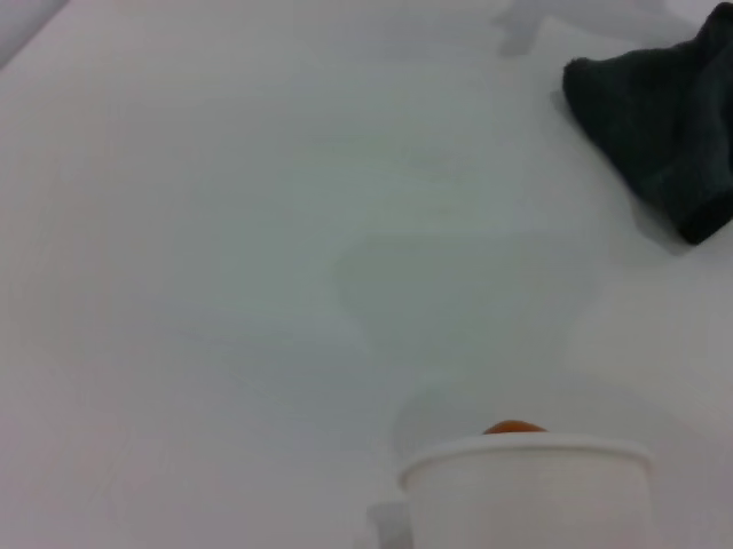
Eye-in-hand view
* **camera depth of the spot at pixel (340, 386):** 10.1 inches
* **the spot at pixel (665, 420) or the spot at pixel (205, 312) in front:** The spot at pixel (665, 420)
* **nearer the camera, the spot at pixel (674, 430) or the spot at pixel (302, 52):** The spot at pixel (674, 430)
